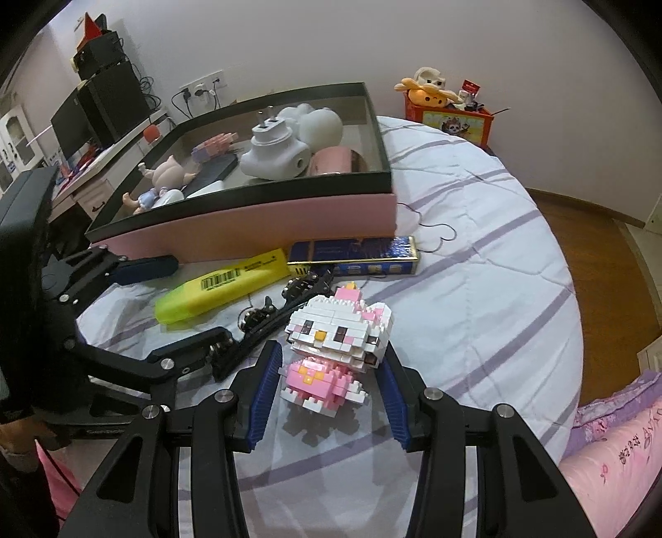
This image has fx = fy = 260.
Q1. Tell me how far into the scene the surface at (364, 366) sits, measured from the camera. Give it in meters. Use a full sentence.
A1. From the lens, the surface at (364, 366) is about 0.095 meters away.

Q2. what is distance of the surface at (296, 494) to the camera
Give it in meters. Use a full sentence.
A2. The surface at (296, 494) lies at roughly 0.091 meters from the camera.

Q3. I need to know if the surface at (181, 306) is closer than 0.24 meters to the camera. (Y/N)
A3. Y.

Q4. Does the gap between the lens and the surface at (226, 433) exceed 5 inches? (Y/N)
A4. N.

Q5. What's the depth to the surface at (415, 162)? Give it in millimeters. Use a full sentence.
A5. Looking through the camera, the surface at (415, 162) is about 216 millimeters away.

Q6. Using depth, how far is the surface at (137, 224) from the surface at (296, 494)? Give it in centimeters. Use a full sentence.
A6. The surface at (296, 494) lies at a distance from the surface at (137, 224) of about 20.7 centimeters.

